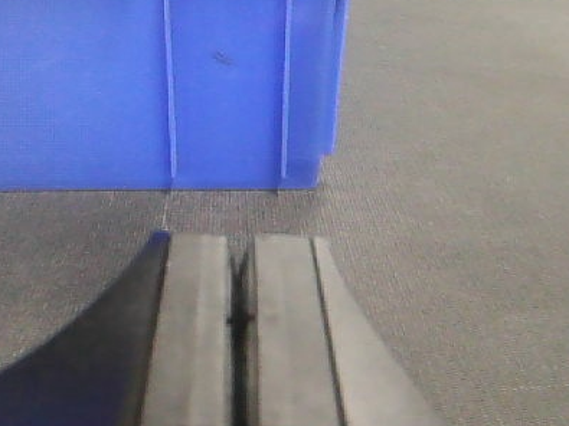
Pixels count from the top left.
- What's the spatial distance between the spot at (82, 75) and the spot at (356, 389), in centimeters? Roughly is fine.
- Around 34 cm
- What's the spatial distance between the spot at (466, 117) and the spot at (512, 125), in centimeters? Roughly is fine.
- Around 3 cm
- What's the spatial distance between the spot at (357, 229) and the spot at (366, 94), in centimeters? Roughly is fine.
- Around 23 cm
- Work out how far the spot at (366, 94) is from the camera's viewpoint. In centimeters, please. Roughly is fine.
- Around 61 cm
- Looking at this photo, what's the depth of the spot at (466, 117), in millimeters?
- Around 576 mm
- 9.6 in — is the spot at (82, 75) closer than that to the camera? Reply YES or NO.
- NO
